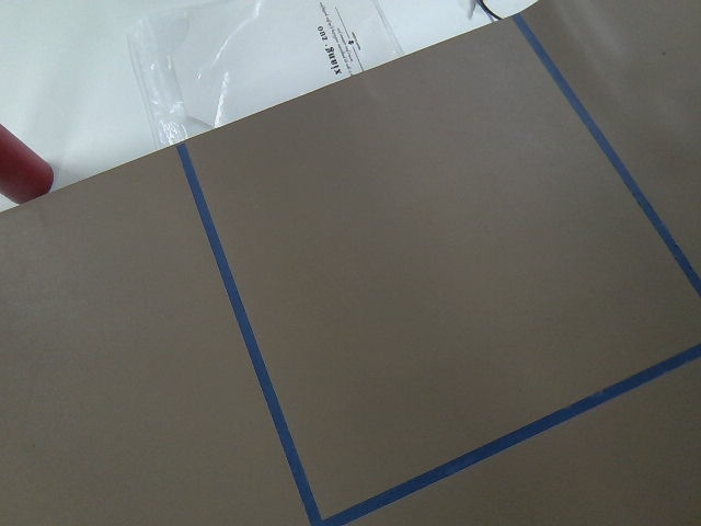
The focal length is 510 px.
Prompt: Give me the range from the camera to the spot at pixel column 641, row 243. Use a full sentence.
Response: The spot at pixel column 641, row 243 lies at roughly 48.4cm from the camera.

Prompt: Give me the range from the camera to the spot at pixel column 246, row 275. Use a full sentence.
Response: The spot at pixel column 246, row 275 lies at roughly 48.8cm from the camera.

Prompt: Give me the range from the camera to the spot at pixel column 35, row 86. Use a full sentence.
Response: The spot at pixel column 35, row 86 lies at roughly 66.6cm from the camera.

Prompt: Give me the range from the camera to the spot at pixel column 526, row 420. Use a full sentence.
Response: The spot at pixel column 526, row 420 lies at roughly 43.6cm from the camera.

Prompt: Give me the range from the camera to the spot at pixel column 496, row 266. Use a full sentence.
Response: The spot at pixel column 496, row 266 lies at roughly 48.2cm from the camera.

Prompt: Give me the range from the camera to the spot at pixel column 61, row 126. Use a full sentence.
Response: The spot at pixel column 61, row 126 lies at roughly 64.6cm from the camera.

Prompt: Looking at this photo, what's the depth of the spot at pixel column 4, row 490? Use a full sentence.
Response: The distance from the camera to the spot at pixel column 4, row 490 comes out to 43.4cm.

Prompt: how far between the spot at pixel column 61, row 126 and the spot at pixel column 35, row 86
Use a full sentence.
Response: A straight line from the spot at pixel column 61, row 126 to the spot at pixel column 35, row 86 would be 7.8cm long.

